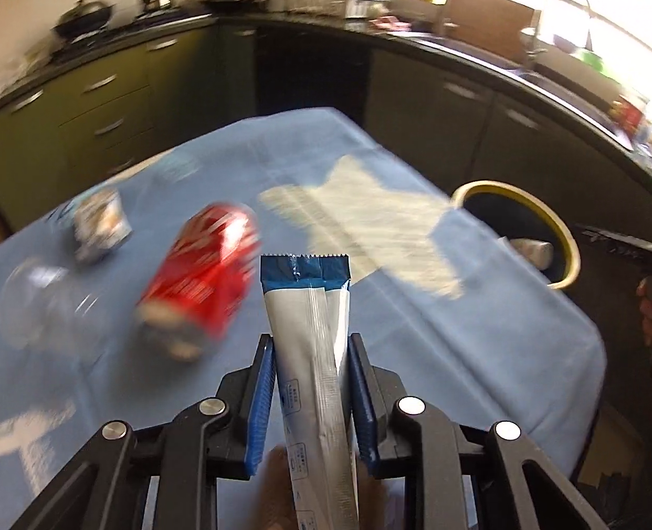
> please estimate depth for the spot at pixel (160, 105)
About 1.245m from the camera.
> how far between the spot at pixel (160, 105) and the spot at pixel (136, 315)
1.420m
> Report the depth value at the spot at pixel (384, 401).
That's 0.082m.
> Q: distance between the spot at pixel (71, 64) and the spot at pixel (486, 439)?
Straight line: 1.531m.
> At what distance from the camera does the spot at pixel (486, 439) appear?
Around 0.065m.
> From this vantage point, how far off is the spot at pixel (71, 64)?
Its depth is about 0.794m.
